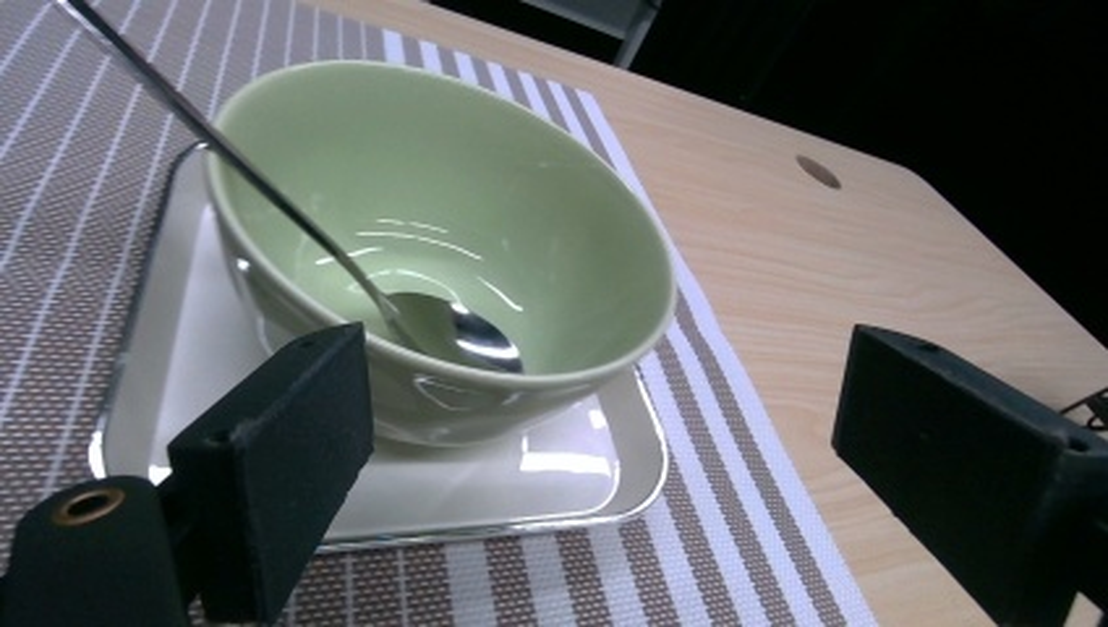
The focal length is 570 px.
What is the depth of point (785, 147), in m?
0.529
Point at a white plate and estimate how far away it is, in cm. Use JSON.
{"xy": [568, 476], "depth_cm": 18.2}
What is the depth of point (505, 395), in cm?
11.6
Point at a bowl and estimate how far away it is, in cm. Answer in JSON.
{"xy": [482, 215], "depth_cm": 20.4}
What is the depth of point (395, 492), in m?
0.156
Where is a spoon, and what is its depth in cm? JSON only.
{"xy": [448, 322], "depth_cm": 17.8}
